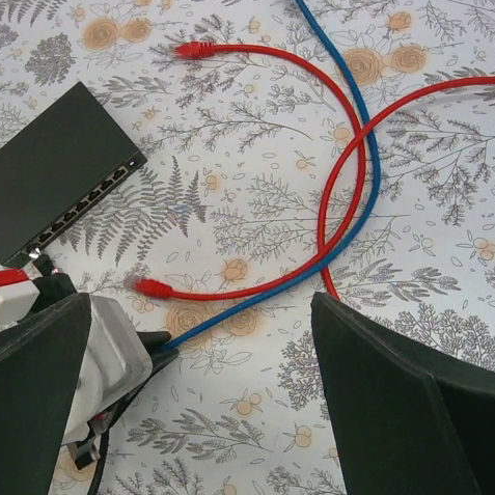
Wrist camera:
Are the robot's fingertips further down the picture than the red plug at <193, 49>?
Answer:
Yes
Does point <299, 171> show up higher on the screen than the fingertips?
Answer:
Yes
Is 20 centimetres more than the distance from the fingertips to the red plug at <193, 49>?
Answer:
No
